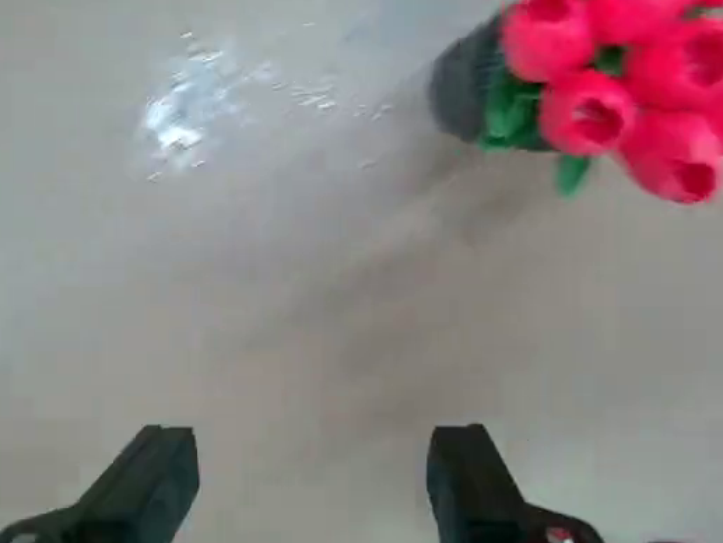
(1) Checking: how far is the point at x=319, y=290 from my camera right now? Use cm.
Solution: 55.3 centimeters
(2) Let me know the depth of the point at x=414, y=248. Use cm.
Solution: 54.4 centimeters
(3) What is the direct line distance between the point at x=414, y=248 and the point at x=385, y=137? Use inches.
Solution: 4.4 inches
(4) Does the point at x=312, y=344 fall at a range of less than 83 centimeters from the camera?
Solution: yes
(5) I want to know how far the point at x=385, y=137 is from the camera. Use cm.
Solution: 51.4 centimeters
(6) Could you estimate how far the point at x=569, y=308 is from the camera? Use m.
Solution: 0.567 meters
